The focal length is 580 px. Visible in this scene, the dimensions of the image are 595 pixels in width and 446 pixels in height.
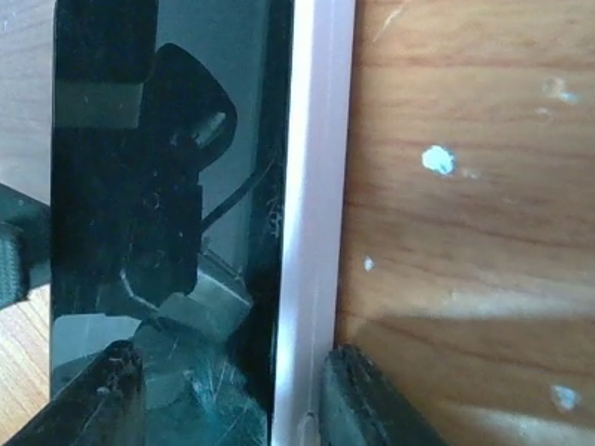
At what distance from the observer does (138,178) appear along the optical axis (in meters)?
0.11

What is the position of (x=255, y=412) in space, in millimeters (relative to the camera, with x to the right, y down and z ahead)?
(-7, 31, 99)

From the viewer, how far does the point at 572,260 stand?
2.91 inches

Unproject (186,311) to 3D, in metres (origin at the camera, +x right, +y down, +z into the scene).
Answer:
(-0.021, 0.016, 0.108)

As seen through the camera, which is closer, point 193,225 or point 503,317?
point 503,317

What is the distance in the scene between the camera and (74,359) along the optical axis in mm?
136

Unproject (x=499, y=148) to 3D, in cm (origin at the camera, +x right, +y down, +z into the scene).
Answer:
(2.6, -1.0, 7.8)

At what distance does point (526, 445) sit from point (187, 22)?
0.08 m

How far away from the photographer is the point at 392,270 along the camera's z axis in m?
0.09

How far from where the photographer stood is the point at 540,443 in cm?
8.0

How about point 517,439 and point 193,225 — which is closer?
point 517,439

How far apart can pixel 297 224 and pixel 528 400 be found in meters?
0.04

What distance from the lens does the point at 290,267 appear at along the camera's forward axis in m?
0.09

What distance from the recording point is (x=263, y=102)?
9.0 centimetres

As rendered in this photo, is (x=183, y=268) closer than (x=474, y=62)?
No

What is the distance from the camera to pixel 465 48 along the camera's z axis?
79mm

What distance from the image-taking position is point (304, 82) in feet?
0.28

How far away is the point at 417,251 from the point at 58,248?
0.09 metres

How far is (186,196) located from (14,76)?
0.14 m
